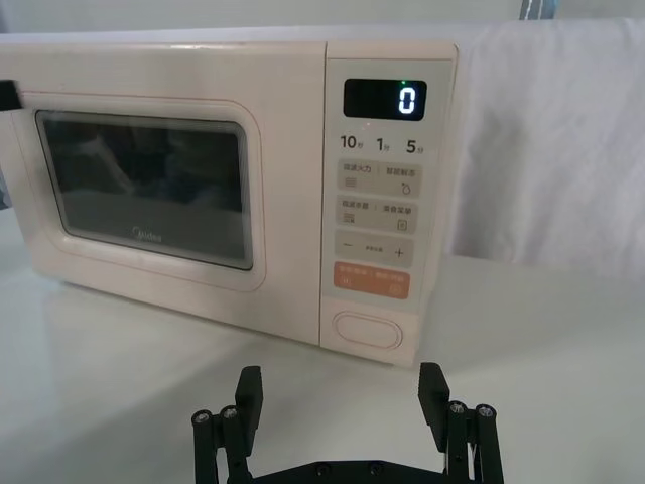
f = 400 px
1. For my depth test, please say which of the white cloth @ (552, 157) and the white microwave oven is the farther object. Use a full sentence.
Ranking the white cloth @ (552, 157) and the white microwave oven by depth, the farther comes out as the white cloth.
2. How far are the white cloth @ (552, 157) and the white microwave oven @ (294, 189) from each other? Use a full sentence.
Taking depth into account, the white cloth @ (552, 157) and the white microwave oven @ (294, 189) are 43.6 cm apart.
